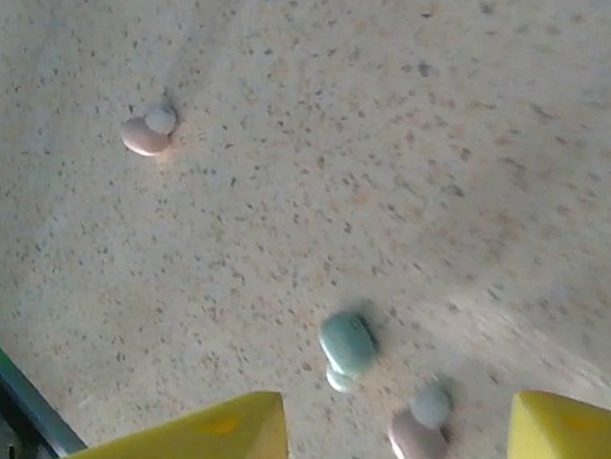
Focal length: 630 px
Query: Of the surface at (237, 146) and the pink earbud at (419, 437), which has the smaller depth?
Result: the pink earbud at (419, 437)
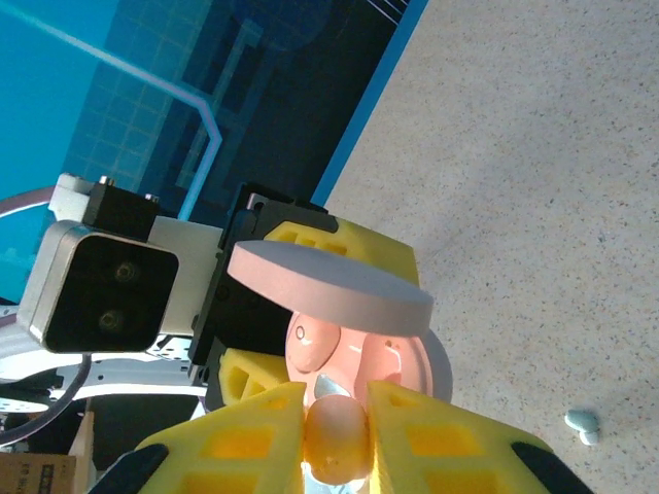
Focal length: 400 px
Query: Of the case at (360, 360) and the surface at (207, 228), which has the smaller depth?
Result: the case at (360, 360)
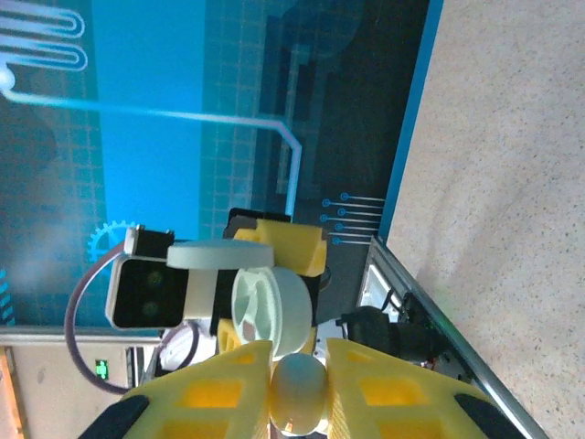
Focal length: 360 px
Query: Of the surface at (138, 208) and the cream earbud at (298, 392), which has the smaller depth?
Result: the cream earbud at (298, 392)
